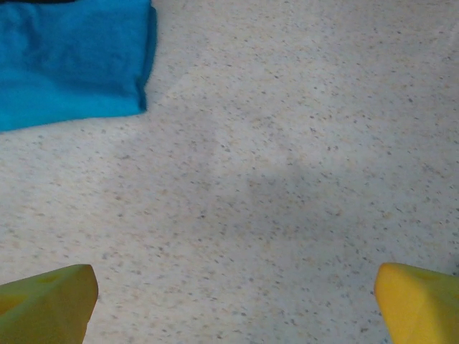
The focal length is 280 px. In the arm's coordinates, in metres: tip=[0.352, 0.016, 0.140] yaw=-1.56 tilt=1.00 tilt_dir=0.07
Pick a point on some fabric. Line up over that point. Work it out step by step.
Fabric: at (77, 59)
Where the gripper would land: (249, 312)
Error right in the image ≈ -0.186 m
Error up in the image ≈ 0.259 m
Image right, in the arm's axes = (cos(yaw), sin(yaw)) = (cos(-1.56), sin(-1.56)) = (0.011, -1.000)
Image up, in the arm's axes = (-sin(yaw), cos(yaw)) = (1.000, 0.011)
Move = error right × image right + error up × image up = -0.186 × (0.011, -1.000) + 0.259 × (1.000, 0.011) = (0.257, 0.189) m
Target = tip + move = (0.352, 0.016) + (0.257, 0.189) = (0.609, 0.205) m
Distance to move = √(0.257² + 0.189²) = 0.319 m
Lined up to begin with (within 0.02 m)? 0.319 ≥ 0.02, so no
